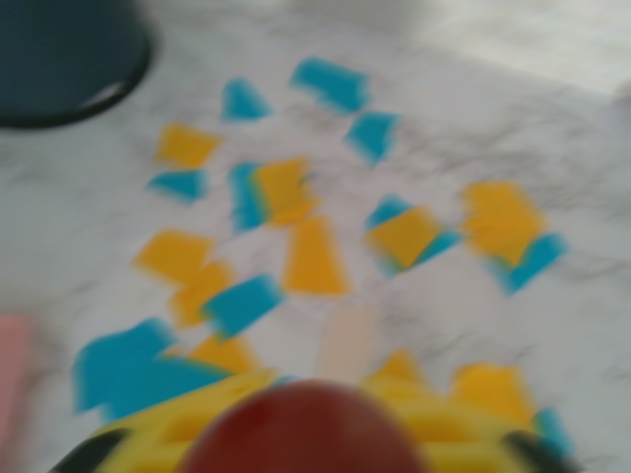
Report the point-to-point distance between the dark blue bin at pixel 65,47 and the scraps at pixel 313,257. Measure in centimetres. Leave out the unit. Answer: 29.6
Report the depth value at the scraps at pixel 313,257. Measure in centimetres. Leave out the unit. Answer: 35.6
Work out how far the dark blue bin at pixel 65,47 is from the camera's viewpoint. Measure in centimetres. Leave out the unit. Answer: 35.7
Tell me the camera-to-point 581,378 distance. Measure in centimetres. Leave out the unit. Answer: 32.0
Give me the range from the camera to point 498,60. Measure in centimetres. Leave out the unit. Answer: 48.4
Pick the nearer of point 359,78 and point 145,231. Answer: point 145,231
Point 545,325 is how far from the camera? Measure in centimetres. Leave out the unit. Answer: 33.9
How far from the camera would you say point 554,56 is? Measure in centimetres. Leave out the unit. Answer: 45.7
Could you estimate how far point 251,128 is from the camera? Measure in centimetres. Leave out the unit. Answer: 42.2
